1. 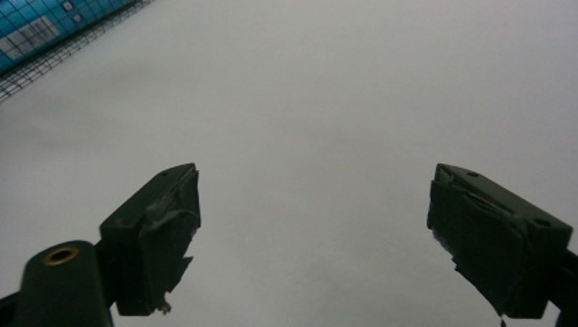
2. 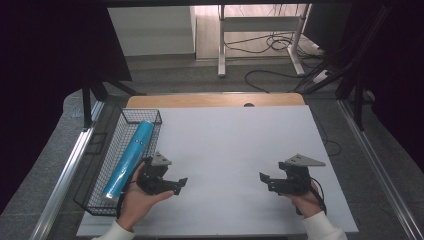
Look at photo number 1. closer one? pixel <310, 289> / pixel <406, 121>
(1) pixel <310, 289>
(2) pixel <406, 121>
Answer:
(1) pixel <310, 289>
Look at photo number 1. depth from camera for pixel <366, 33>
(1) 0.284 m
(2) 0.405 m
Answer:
(1) 0.284 m
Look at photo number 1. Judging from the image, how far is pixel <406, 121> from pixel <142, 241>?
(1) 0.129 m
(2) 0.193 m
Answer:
(2) 0.193 m
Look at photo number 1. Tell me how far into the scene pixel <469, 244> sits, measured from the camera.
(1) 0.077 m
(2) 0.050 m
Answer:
(1) 0.077 m
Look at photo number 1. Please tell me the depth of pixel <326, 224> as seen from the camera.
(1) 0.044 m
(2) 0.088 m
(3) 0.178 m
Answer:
(3) 0.178 m
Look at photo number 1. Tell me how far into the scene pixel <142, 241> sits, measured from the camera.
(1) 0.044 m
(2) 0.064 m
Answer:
(2) 0.064 m
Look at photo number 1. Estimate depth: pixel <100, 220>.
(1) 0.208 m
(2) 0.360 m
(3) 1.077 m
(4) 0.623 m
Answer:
(1) 0.208 m
